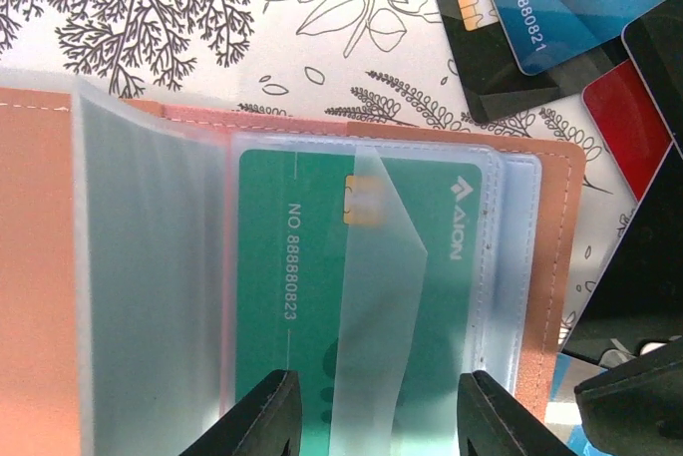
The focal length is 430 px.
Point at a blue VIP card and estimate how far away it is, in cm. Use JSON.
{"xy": [554, 29], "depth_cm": 10.4}
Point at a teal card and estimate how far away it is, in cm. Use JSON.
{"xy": [298, 185], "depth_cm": 9.6}
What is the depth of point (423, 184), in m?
0.096
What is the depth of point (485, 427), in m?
0.069
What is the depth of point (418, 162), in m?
0.095
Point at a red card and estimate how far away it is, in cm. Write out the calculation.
Position in the image: (618, 102)
Edges: (604, 75), (656, 171)
Size in pixels = √((656 − 604)² + (171 − 75)²) = 109 px
Physical size ≈ 2.8 cm
Distance from the camera = focal length × physical size / size in pixels = 430 × 2.8 / 109 = 11.0 cm
